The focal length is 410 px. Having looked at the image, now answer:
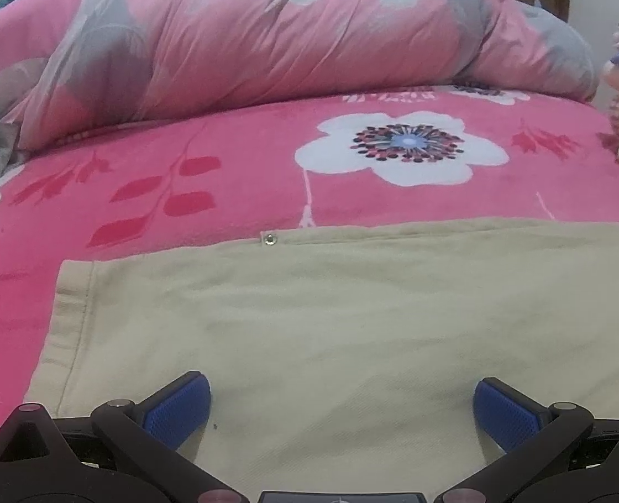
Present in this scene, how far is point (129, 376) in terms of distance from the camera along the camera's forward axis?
0.148 meters

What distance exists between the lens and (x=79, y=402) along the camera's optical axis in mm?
134

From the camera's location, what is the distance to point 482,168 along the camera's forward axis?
1.289 feet

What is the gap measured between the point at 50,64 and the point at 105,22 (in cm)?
9.7

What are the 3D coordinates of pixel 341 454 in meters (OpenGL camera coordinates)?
(0.010, -0.064, -0.121)

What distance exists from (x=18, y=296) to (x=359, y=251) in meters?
0.231

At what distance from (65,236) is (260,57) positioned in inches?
14.27

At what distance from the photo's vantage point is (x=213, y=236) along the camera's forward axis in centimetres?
30.1

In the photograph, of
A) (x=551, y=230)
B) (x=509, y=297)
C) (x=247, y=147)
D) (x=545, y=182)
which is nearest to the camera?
(x=509, y=297)

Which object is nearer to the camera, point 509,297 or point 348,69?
point 509,297

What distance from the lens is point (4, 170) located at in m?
0.472

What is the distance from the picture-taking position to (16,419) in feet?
0.247

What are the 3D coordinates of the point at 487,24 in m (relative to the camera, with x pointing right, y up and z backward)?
(0.335, 0.456, -0.675)

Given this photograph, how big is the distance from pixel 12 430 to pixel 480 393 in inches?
5.40

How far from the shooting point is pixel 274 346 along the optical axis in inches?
6.33

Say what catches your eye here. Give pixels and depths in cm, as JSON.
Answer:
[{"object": "large white flower", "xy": [402, 146], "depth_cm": 44.3}, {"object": "beige folded garment", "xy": [340, 317], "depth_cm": 17.3}, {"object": "pink floral bed cover", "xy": [244, 205], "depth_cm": 34.1}]

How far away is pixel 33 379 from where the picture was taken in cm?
13.9

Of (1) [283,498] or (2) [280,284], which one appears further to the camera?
(2) [280,284]
